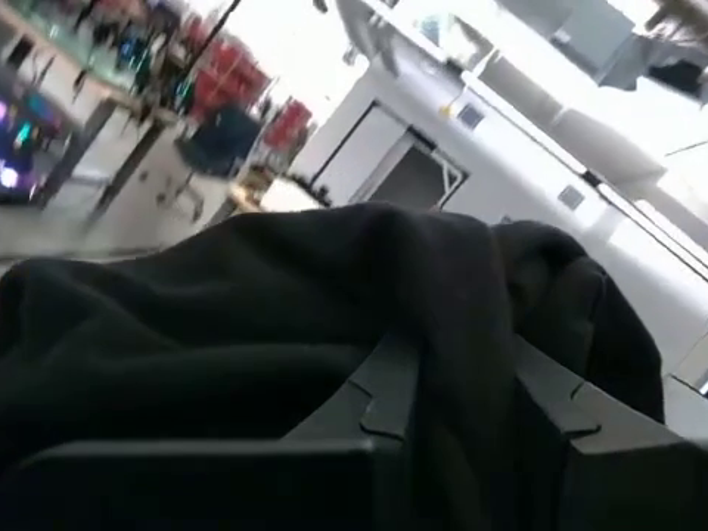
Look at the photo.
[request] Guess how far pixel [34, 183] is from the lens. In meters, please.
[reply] About 2.8 metres.
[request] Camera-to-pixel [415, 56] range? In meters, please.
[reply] It's about 3.6 metres away.
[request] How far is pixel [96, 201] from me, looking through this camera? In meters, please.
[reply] I'd estimate 3.4 metres.
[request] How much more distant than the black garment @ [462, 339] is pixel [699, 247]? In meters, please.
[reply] Pixel [699, 247] is 2.9 metres farther back.
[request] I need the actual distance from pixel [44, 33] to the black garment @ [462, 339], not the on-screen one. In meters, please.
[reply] Close to 3.5 metres.
